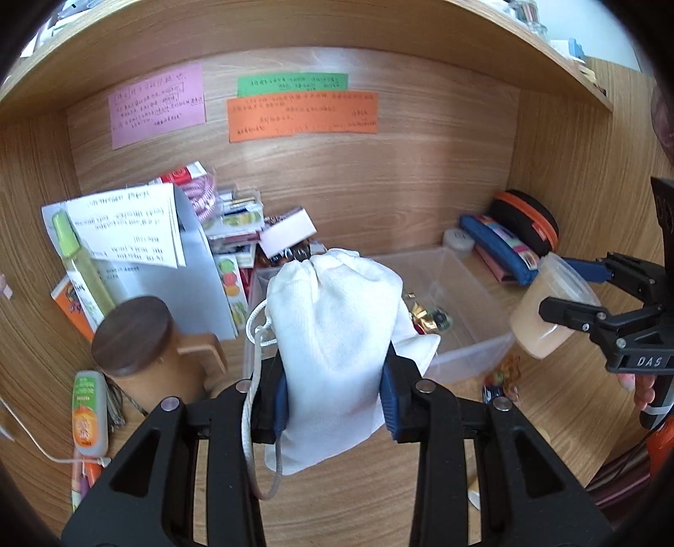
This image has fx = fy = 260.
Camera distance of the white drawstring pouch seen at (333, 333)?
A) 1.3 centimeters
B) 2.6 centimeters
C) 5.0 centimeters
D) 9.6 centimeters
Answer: D
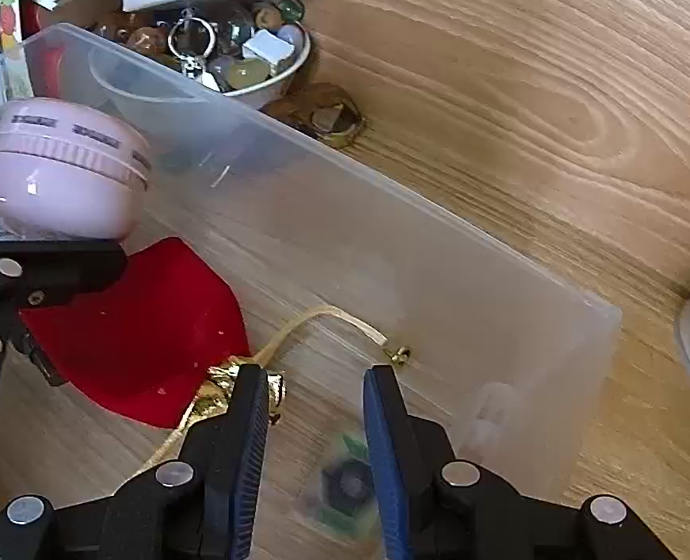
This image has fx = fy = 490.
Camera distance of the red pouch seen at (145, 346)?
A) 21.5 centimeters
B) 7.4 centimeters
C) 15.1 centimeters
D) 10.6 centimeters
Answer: C
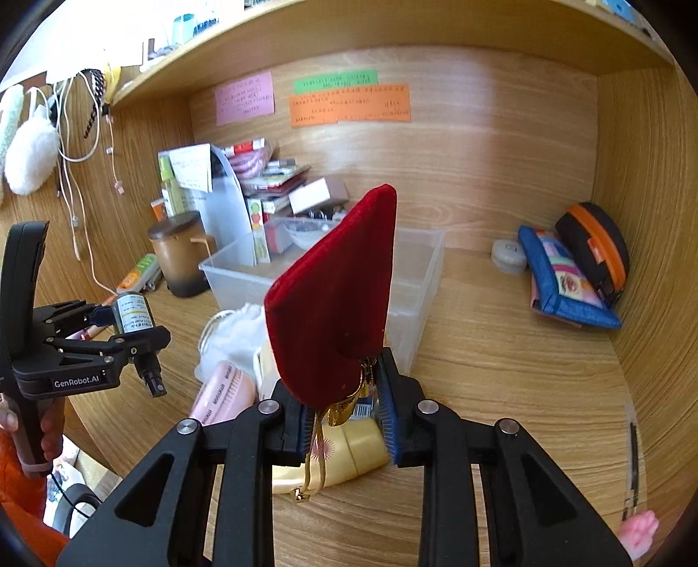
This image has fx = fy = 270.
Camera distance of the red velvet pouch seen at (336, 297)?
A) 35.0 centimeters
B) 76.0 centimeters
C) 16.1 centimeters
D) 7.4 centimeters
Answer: D
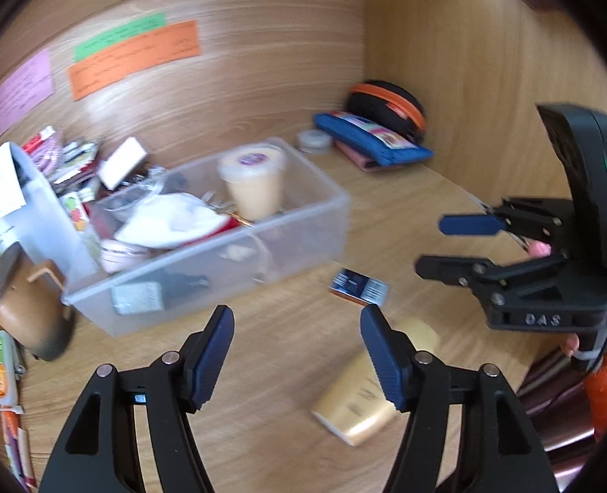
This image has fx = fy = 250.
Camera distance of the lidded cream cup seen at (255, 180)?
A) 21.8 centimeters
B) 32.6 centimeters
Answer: A
